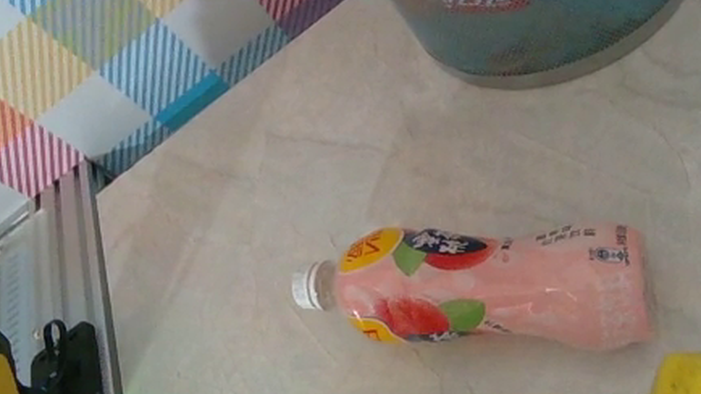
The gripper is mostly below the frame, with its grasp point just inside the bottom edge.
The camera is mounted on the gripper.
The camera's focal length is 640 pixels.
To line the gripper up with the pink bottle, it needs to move 3.4 inches right.
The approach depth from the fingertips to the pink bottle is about 7.8 inches.
